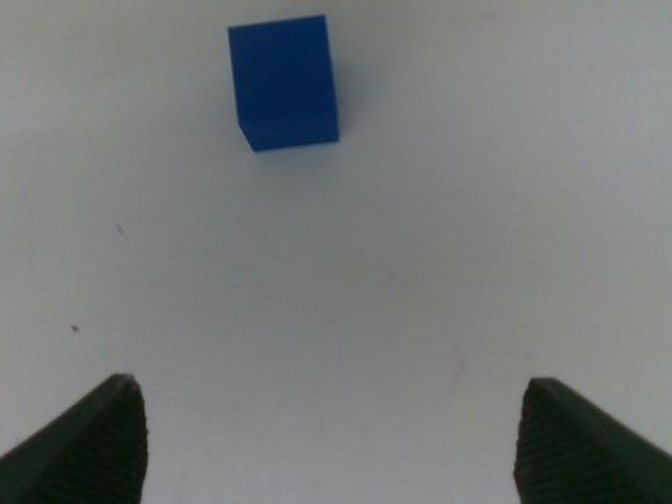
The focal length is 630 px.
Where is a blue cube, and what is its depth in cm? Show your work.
Location: (287, 112)
Opposite edges: (235, 90), (332, 77)
Size in the image = sqrt((332 - 235)^2 + (90 - 77)^2) = 98 px
True size: about 4.8 cm
Distance = focal length * true size / size in the image = 630 * 4.8 / 98 = 30.9 cm
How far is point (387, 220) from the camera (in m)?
0.349
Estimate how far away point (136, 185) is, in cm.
36.4
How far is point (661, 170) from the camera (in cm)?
34.1
